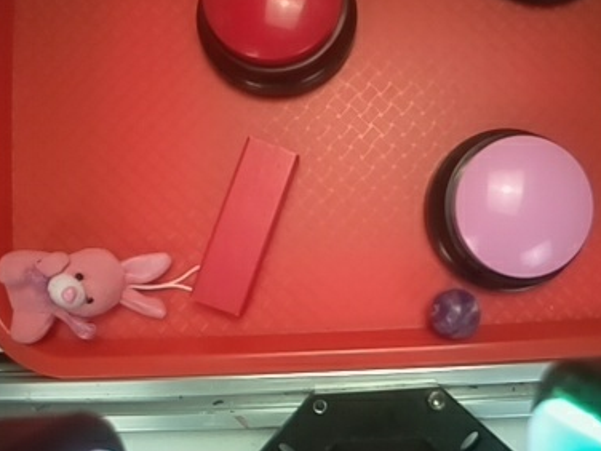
Input: What's the depth of pixel column 90, row 138 in this frame? Measure in cm. Answer in JSON.
Output: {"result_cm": 30.0}
Input: Report the point-to-point distance between pixel column 264, row 115 and pixel column 24, row 101. Measure in cm. Answer in JSON.
Output: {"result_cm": 13.7}
Input: Please compute the straight-line distance between pixel column 290, row 205 and pixel column 90, row 138. Measure in cm. Answer in JSON.
Output: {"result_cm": 11.8}
Input: In this photo, does pixel column 114, row 131 lie less than 20 centimetres from the point the shot was taken from? Answer in JSON.
Output: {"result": false}
Input: what is distance of pixel column 290, row 205 to the camera
Measure in cm. Answer in JSON.
Output: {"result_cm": 28.9}
